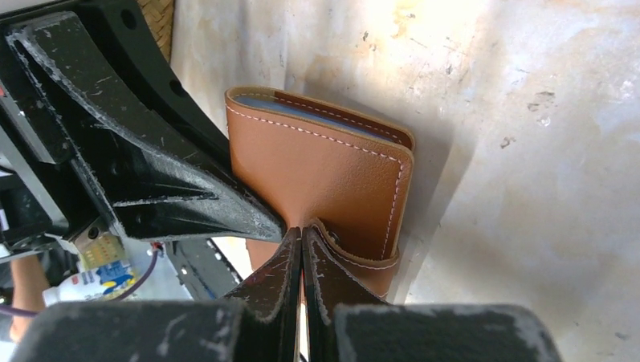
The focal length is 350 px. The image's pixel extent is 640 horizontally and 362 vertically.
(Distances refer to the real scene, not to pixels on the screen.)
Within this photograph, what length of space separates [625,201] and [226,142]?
0.145m

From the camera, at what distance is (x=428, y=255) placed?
12.7 cm

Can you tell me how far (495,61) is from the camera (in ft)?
0.306

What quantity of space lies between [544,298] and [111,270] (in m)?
0.819

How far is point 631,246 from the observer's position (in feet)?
0.264

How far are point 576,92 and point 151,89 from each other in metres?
0.149

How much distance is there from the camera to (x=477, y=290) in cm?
11.5

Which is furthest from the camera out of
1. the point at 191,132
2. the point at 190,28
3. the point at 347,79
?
the point at 190,28

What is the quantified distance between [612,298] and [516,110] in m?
0.053

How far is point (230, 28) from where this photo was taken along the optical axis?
0.194m

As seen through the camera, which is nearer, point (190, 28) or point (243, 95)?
point (243, 95)

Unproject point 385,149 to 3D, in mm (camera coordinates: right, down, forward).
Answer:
(20, -10, 111)

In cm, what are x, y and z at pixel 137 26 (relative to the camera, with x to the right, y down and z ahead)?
(-7.8, -6.7, 14.8)

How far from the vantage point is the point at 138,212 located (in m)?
0.169

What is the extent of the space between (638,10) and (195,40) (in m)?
0.227

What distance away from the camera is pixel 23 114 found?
0.121 metres

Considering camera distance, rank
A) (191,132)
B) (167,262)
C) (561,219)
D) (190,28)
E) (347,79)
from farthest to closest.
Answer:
(167,262), (190,28), (191,132), (347,79), (561,219)

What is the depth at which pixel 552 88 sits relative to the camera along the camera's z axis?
0.085 metres

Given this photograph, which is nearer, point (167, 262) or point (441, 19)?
point (441, 19)

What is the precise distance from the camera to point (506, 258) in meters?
0.104

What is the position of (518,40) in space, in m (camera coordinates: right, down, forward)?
(0.050, -0.035, 0.088)

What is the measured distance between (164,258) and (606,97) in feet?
1.678

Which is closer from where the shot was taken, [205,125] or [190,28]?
[205,125]
